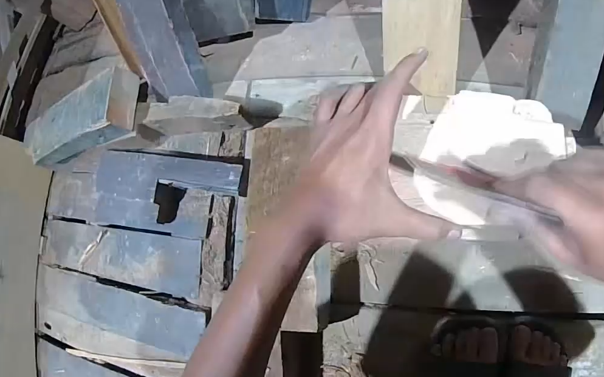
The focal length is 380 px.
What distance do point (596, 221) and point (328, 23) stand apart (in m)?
0.58

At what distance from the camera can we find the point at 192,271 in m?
0.63

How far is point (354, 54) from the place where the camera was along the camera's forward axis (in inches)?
24.02

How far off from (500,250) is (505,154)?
0.25 metres

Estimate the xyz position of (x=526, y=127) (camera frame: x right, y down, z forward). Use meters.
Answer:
(0.205, -0.063, 0.303)

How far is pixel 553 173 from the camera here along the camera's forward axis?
193 mm

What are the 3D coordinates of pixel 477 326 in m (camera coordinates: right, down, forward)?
(0.238, 0.191, 0.450)

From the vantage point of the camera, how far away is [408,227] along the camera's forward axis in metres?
0.29

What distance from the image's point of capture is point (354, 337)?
51.9 centimetres

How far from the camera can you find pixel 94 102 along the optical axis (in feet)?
1.87

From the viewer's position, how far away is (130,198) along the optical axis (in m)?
0.64

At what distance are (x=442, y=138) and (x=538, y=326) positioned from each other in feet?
1.13

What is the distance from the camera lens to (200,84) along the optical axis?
0.63 meters

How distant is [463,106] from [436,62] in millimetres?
225

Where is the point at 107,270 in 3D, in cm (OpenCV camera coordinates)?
(-40.8, 14.5, 68.0)

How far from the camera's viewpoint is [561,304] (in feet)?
1.46
